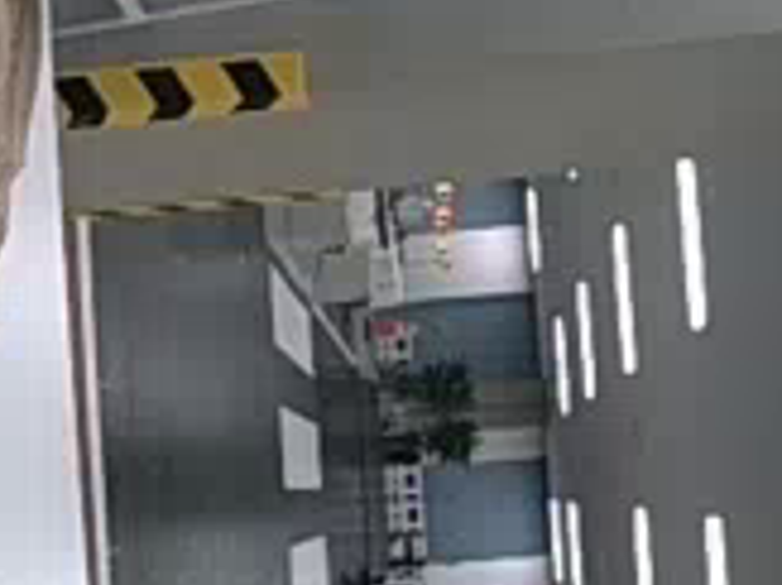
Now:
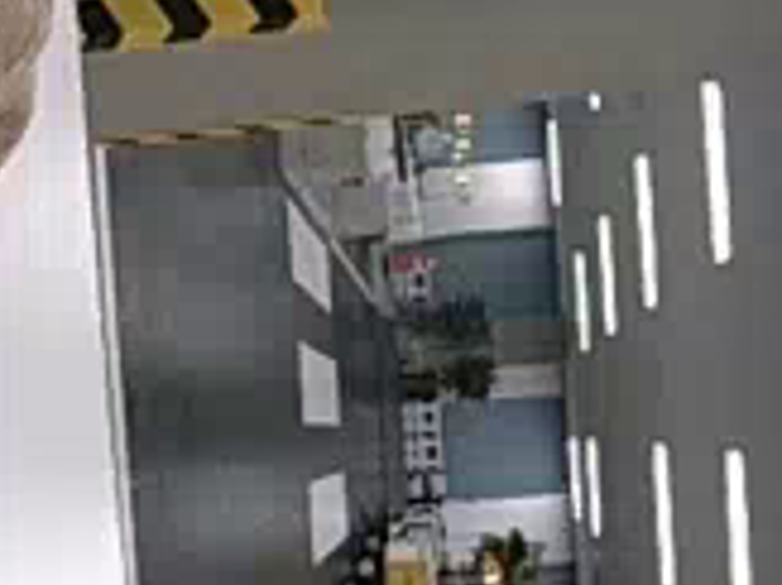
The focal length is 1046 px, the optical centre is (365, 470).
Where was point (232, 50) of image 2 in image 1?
[214, 127]
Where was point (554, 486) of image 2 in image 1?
[535, 548]
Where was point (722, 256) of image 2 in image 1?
[698, 324]
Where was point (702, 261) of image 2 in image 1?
[679, 328]
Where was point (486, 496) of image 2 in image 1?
[468, 558]
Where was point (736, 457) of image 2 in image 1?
[716, 523]
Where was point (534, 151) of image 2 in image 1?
[514, 218]
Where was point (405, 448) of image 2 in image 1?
[387, 511]
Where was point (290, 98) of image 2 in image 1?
[271, 174]
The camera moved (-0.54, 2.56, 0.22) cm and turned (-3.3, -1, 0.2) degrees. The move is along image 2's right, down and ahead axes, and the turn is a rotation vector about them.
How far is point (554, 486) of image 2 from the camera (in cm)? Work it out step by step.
Same point in image 1: (535, 548)
Lens distortion: small
Without the rotation = (535, 548) rotated by (3.3, 1, -0.2) degrees = (553, 487)
Parallax in x = 553 - 554 = -1 px, too small to triangulate
Depth ≈ 1147.4 cm
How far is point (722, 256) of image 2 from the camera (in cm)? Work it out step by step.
Same point in image 1: (698, 324)
Lens distortion: small
Without the rotation = (698, 324) rotated by (3.3, 1, -0.2) degrees = (721, 260)
Parallax in y = 260 - 256 = 4 px, too small to triangulate
Depth ≈ 645.5 cm
